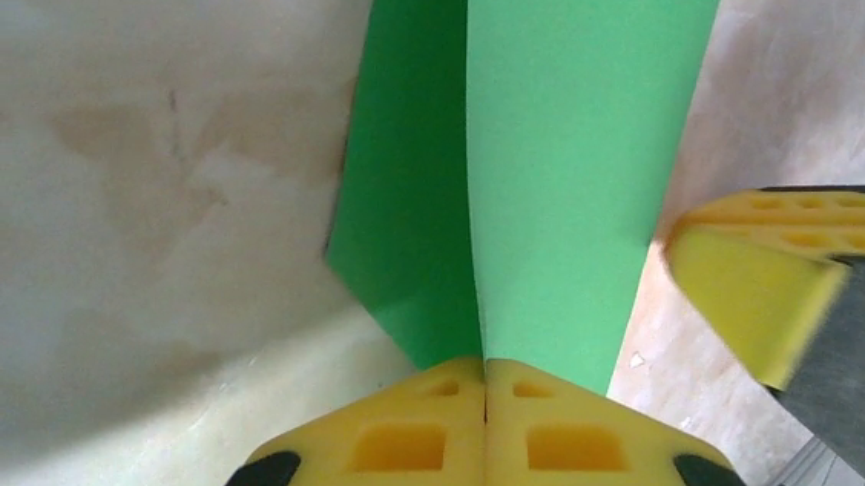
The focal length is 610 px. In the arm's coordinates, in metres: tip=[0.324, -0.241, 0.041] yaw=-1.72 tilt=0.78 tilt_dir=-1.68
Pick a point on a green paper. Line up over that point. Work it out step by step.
Green paper: at (401, 236)
Where the gripper would land: (406, 329)
Gap right in the picture ≈ 0.000 m
Gap up in the picture ≈ 0.019 m
Picture right, in the arm's axes = (cos(yaw), sin(yaw)) = (cos(-1.72), sin(-1.72)) = (-0.149, -0.989)
Picture up, in the arm's axes = (-sin(yaw), cos(yaw)) = (0.989, -0.149)
Move = gap right × picture right + gap up × picture up = 0.000 × (-0.149, -0.989) + 0.019 × (0.989, -0.149) = (0.019, -0.003) m
New position = tip + move = (0.324, -0.241) + (0.019, -0.003) = (0.343, -0.244) m
Distance to move = √(0.019² + (-0.003)²) = 0.019 m
Lined up before moving (within 0.02 m)? 0.019 < 0.02, so yes
